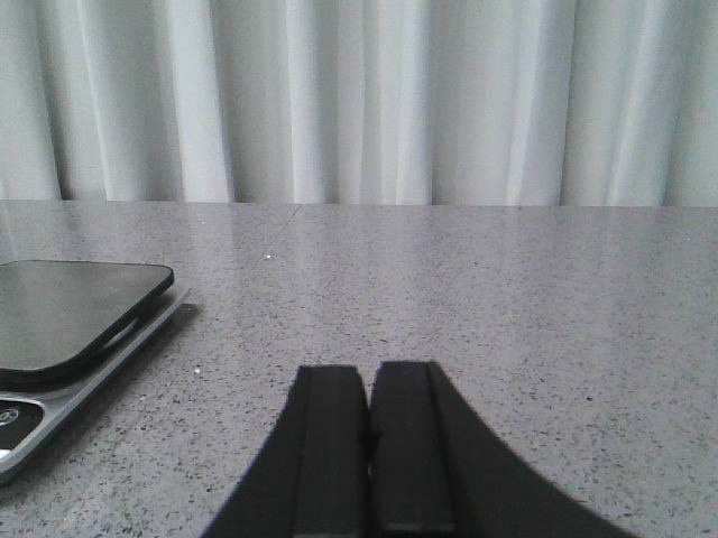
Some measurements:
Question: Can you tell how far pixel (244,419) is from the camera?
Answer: Around 0.292 m

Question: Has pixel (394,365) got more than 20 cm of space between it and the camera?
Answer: Nope

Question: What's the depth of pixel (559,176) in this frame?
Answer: Around 0.690 m

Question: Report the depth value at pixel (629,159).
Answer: Around 0.662 m

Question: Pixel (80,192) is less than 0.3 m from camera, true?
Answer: Nope

